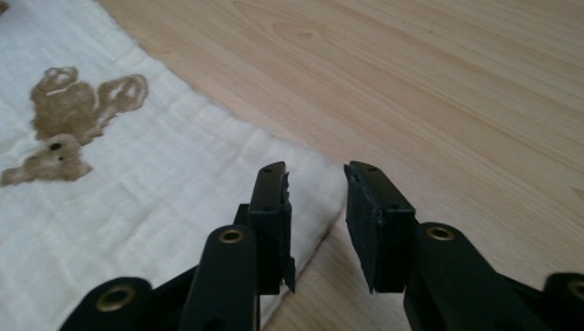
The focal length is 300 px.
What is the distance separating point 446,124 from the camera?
15.2cm

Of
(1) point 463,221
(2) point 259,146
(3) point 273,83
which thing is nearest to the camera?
(1) point 463,221

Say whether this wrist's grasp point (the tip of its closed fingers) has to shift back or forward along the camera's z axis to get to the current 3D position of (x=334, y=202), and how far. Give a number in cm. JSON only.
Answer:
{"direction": "forward", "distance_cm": 2.0}

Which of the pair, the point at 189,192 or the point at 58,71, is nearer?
the point at 189,192

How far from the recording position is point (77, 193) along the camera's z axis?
138 millimetres

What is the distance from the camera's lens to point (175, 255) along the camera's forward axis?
123 millimetres

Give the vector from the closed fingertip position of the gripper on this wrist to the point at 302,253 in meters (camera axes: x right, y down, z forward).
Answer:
(-0.004, 0.029, 0.010)

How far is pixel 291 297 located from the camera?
4.48 inches

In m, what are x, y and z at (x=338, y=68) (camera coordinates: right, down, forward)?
(0.027, -0.056, 0.173)

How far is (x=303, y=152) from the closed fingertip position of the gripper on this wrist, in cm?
3.6

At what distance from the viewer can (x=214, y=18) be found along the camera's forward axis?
199 millimetres

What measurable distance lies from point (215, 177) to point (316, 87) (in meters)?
0.074

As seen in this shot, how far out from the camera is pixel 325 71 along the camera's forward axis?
0.172 m

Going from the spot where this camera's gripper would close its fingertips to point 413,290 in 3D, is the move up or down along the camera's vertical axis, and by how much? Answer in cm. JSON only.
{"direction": "down", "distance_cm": 2.3}

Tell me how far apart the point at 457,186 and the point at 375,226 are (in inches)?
3.34

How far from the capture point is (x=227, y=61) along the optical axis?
0.586 ft

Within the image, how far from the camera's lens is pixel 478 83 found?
0.165 metres

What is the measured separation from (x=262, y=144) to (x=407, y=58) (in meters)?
0.101

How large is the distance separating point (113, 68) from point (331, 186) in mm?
149

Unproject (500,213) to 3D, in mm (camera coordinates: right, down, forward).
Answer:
(90, 21, 128)

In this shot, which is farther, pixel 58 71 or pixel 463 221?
pixel 58 71

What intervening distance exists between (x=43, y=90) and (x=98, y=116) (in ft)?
0.145

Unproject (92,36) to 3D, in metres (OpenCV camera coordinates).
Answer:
(-0.130, -0.084, 0.194)

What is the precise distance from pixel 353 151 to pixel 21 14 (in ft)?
0.813

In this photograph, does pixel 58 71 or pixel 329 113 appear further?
pixel 58 71

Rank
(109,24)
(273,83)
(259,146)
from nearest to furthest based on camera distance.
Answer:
(259,146) < (273,83) < (109,24)

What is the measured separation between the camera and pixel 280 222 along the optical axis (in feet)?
0.233
